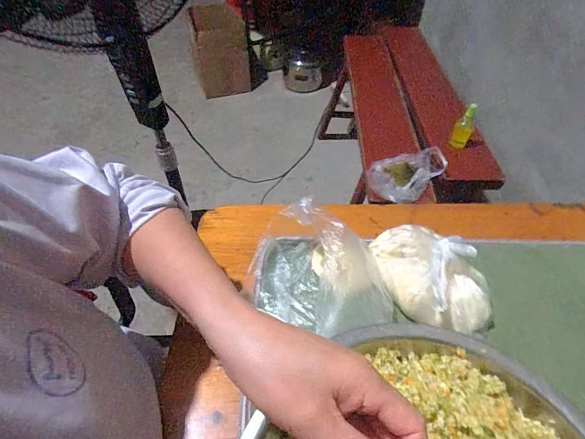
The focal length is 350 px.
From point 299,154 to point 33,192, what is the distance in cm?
194.4

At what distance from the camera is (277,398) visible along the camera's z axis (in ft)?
0.602

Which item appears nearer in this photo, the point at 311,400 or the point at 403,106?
the point at 311,400

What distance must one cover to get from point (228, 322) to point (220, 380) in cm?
19.3

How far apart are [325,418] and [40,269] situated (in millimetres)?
204

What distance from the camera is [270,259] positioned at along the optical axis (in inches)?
17.77

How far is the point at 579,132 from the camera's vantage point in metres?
0.924

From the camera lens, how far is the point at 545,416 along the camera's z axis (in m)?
0.281

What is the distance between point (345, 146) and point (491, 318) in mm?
1549

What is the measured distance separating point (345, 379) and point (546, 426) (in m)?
0.211

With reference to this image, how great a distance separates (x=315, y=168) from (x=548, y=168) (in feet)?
3.663

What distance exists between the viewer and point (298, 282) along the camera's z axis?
0.429 metres

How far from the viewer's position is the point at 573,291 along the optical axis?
42.8 centimetres

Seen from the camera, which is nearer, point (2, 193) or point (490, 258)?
point (2, 193)

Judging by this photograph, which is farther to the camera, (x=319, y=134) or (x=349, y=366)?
(x=319, y=134)

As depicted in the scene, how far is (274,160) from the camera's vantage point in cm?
216.5

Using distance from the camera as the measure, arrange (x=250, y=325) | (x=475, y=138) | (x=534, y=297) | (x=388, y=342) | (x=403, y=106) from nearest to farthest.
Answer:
(x=250, y=325) → (x=388, y=342) → (x=534, y=297) → (x=475, y=138) → (x=403, y=106)

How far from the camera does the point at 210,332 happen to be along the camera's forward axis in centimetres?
21.4

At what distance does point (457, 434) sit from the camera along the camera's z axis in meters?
0.257

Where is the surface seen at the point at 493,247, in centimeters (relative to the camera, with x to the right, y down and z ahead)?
(26.7, 3.8, 45.8)

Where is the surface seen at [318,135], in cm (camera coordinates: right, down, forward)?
(15.0, -48.9, 200.7)

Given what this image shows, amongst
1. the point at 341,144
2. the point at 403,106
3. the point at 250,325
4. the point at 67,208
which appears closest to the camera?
the point at 250,325

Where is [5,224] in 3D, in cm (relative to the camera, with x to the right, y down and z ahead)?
(-17.5, 0.3, 21.1)
